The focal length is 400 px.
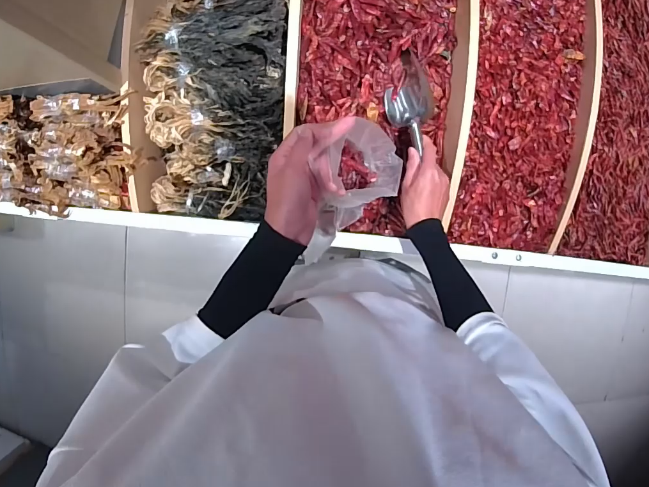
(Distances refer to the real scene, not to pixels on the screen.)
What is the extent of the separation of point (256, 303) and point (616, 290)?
1.852 meters

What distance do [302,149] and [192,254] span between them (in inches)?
49.95

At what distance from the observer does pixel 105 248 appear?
5.047ft

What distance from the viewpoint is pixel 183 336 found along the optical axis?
407 mm

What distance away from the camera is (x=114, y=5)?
452mm

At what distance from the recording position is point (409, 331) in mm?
404

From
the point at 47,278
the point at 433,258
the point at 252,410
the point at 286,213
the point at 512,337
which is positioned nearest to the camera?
the point at 252,410

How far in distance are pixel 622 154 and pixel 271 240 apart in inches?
28.19

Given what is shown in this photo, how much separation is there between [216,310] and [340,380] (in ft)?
0.579

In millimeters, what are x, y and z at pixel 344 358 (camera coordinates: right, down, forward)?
(17, 96, 320)

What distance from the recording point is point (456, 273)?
0.511 meters

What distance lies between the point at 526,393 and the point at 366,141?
343 millimetres

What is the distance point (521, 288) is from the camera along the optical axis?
1.583 m

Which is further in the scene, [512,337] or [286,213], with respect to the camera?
[512,337]

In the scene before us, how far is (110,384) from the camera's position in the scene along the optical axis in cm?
31.9

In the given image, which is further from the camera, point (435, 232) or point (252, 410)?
point (435, 232)

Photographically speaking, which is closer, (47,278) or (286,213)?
(286,213)

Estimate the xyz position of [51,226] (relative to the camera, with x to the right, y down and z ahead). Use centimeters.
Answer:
(-125.5, -8.2, 150.4)

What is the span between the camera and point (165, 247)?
1546 millimetres

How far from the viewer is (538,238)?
0.658 meters

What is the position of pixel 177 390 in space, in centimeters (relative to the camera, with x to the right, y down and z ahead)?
(-12.0, 12.1, 29.2)

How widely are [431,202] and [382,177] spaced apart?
83 mm

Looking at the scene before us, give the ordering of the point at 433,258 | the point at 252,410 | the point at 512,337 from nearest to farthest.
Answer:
the point at 252,410 < the point at 512,337 < the point at 433,258
